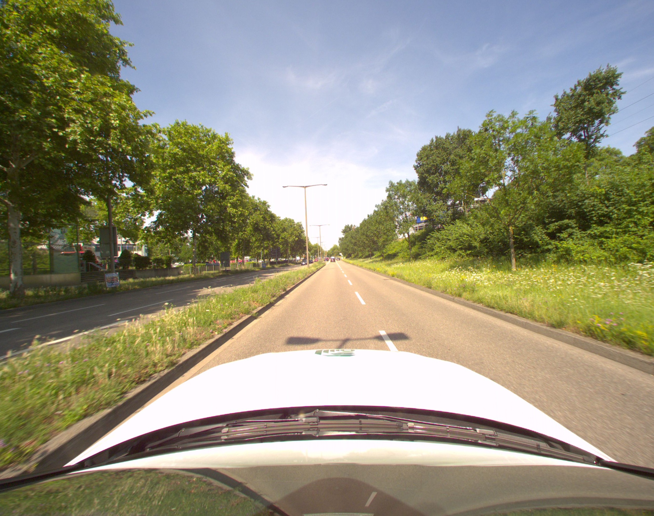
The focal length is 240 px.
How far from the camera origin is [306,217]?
29.0 meters

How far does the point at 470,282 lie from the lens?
873 cm

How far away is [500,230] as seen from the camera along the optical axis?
17.2m

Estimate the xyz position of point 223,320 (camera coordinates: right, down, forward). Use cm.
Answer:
(-227, 132, 513)

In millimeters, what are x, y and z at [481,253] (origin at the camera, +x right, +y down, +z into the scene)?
(10405, -186, 17000)

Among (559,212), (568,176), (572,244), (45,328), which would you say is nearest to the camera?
(45,328)

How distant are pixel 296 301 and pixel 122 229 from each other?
148 feet

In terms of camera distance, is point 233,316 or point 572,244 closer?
point 233,316

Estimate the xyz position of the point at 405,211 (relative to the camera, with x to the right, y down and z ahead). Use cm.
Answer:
(731, -444, 2420)

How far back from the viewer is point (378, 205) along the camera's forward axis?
27.8 meters

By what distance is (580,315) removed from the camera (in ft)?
14.0

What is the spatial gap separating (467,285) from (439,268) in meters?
9.87

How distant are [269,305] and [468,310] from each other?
5.88 meters

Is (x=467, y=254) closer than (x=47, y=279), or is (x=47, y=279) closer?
(x=467, y=254)

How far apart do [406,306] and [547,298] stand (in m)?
3.37

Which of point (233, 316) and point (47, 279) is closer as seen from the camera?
point (233, 316)

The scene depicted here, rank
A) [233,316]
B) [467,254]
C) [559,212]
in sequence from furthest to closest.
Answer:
[467,254] > [559,212] > [233,316]

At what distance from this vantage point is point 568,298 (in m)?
5.23

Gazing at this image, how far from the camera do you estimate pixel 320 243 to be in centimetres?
6334

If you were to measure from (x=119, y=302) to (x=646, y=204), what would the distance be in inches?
867

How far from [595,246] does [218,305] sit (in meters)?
14.9

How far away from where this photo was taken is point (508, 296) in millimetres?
6068

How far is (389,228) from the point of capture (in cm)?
2528
